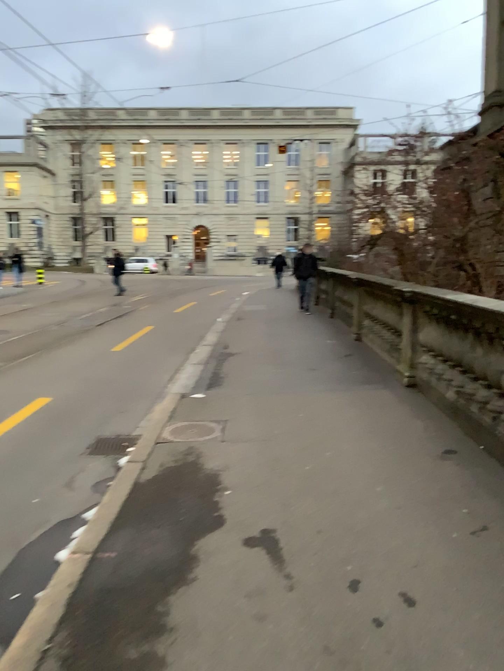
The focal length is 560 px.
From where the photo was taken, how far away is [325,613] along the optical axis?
7.58 feet

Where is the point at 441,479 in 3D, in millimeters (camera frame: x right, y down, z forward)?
(1225, 978, 3580)

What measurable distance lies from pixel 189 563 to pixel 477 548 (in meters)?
1.43

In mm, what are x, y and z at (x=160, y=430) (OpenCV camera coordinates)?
(-782, 877, 4781)

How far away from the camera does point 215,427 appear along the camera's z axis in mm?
4754

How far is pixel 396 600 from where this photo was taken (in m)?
2.38

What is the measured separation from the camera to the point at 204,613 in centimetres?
233

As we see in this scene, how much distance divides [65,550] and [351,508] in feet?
5.26

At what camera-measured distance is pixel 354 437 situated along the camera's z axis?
441cm

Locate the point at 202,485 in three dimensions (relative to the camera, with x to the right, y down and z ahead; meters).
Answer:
(-0.32, 1.02, 3.62)

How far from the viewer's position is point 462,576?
253cm

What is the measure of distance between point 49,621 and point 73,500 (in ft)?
4.32

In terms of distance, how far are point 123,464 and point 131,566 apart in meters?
1.43

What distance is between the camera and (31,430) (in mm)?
4918

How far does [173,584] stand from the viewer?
2.54 metres

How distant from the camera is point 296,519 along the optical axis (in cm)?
313
